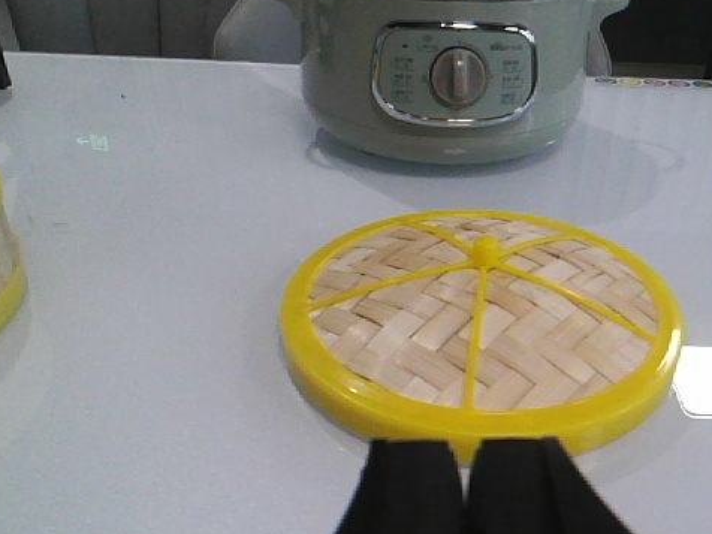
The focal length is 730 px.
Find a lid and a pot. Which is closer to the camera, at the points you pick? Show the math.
Lid: pixel (464, 328), depth ≈ 36.0 cm
Pot: pixel (443, 59), depth ≈ 52.1 cm
Depths: 36.0 < 52.1
Closer: lid
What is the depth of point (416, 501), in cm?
9.5
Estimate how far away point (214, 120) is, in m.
0.67
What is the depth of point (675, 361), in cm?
37.3
